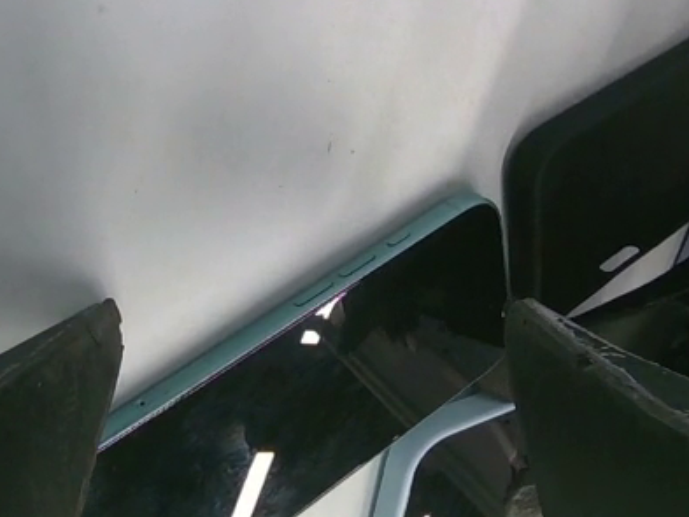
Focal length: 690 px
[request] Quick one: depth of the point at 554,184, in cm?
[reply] 21.8 cm.
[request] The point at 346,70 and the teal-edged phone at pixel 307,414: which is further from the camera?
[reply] The teal-edged phone at pixel 307,414.
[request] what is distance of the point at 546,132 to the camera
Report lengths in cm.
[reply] 21.1 cm.
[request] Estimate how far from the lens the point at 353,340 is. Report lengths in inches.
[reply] 7.5 in.
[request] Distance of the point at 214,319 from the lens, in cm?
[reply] 16.8 cm.
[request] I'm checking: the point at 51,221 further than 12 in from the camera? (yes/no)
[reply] No.
